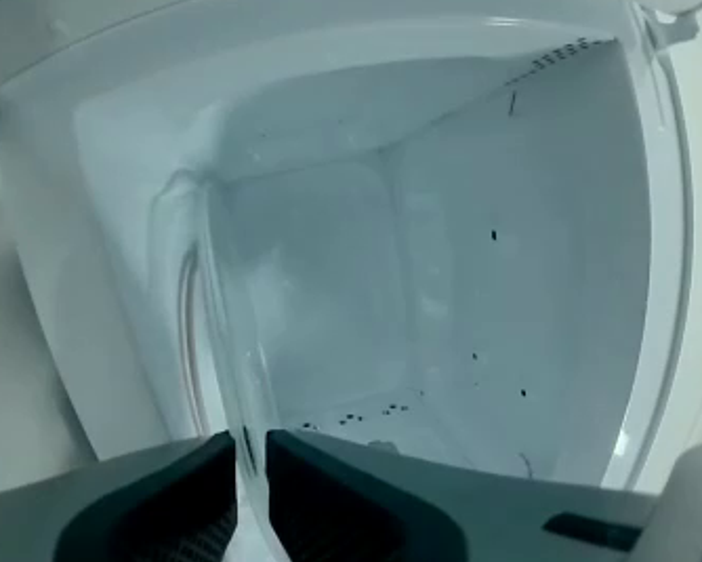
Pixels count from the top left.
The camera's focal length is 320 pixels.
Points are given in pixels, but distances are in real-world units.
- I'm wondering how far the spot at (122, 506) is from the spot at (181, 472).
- 0.020 m
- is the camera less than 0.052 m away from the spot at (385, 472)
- No.
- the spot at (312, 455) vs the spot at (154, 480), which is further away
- The spot at (312, 455) sits farther back.
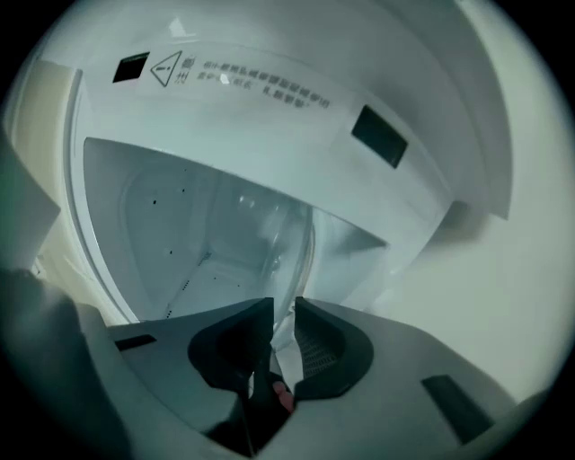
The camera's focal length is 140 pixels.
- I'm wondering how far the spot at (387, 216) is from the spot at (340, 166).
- 0.038 m
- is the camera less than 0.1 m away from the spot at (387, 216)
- Yes.
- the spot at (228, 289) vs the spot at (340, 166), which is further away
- The spot at (228, 289) sits farther back.
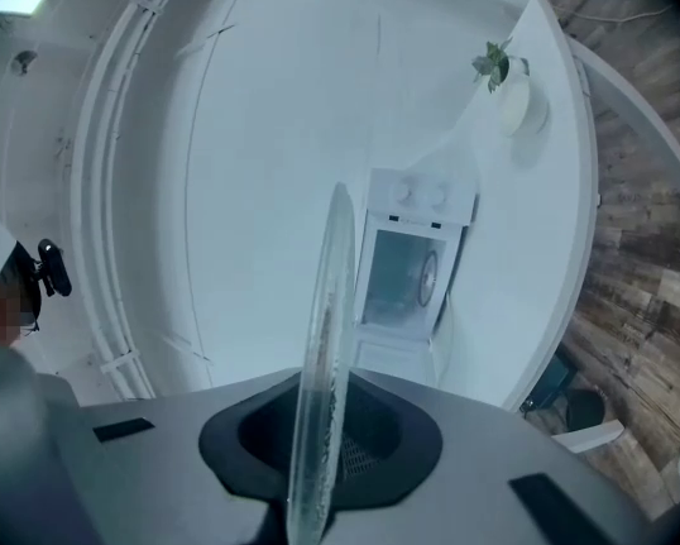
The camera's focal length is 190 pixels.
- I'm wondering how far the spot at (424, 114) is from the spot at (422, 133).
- 0.081 m
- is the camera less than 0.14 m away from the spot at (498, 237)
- No.
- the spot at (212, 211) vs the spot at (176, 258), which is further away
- The spot at (176, 258) sits farther back.
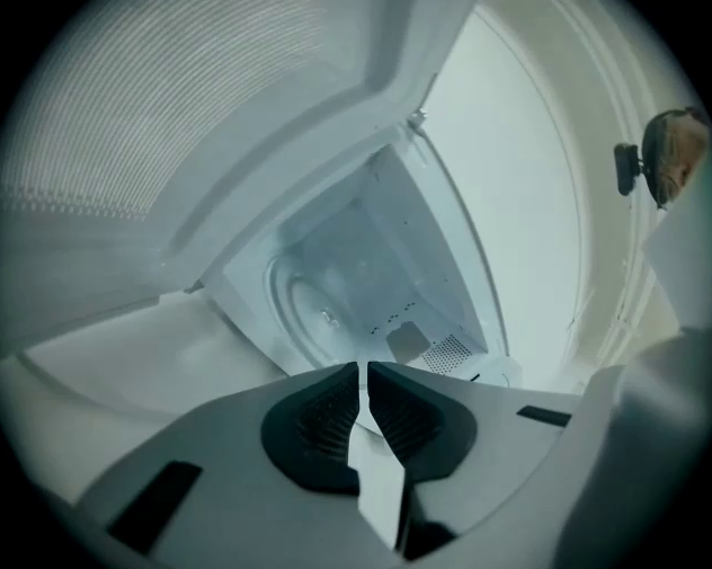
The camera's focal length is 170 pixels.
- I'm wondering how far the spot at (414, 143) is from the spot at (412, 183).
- 0.034 m
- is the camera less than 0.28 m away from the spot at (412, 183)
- Yes.
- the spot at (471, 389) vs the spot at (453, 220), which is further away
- The spot at (453, 220) sits farther back.
